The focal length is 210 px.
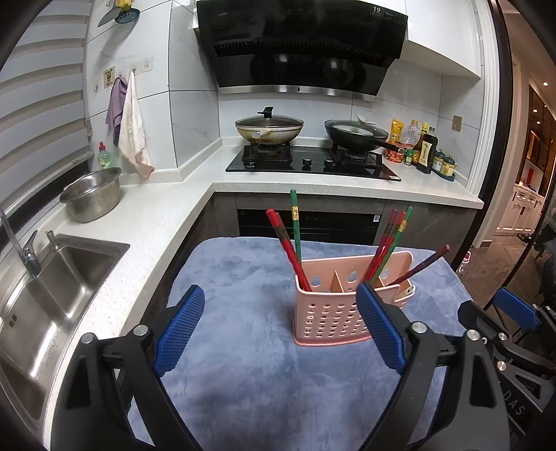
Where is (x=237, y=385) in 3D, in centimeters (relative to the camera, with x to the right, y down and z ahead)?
(-6.2, 24.4, 25.3)

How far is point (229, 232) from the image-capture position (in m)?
0.903

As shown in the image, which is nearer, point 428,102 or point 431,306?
point 431,306

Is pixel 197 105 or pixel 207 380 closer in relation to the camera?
pixel 207 380

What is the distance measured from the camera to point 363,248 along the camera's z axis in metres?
0.539

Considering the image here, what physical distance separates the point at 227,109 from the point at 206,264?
1.026 m

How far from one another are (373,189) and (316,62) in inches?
27.78

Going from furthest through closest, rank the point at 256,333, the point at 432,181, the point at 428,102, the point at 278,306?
1. the point at 428,102
2. the point at 432,181
3. the point at 278,306
4. the point at 256,333

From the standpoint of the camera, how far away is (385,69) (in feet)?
2.572

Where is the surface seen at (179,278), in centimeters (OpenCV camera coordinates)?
(-23.3, 12.6, 45.7)

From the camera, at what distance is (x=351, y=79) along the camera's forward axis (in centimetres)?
89.3

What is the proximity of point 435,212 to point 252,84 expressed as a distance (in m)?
1.139

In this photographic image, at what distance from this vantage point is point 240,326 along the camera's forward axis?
0.350 meters

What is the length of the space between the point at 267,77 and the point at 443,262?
113.3 centimetres

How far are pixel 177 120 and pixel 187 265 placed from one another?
21.85 inches

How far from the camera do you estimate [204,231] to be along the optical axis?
720mm

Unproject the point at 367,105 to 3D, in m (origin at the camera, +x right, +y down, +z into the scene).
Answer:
(0.542, -0.724, 1.069)

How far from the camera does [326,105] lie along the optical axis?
1.095 m

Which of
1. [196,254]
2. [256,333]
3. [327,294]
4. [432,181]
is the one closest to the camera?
[327,294]

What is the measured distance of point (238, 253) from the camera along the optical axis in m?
0.522

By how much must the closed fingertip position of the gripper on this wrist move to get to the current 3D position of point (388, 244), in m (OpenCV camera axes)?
(0.159, -0.007, 0.148)

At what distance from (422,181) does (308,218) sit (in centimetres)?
60.7

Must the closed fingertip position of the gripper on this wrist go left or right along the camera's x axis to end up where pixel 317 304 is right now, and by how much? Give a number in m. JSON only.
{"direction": "right", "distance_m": 0.049}

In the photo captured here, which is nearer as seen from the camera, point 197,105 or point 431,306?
point 431,306

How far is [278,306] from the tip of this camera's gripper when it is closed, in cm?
28.5

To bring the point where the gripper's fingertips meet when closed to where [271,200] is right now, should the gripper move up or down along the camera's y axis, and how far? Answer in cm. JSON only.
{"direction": "up", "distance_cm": 12.9}

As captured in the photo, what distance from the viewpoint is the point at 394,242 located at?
27.2 centimetres
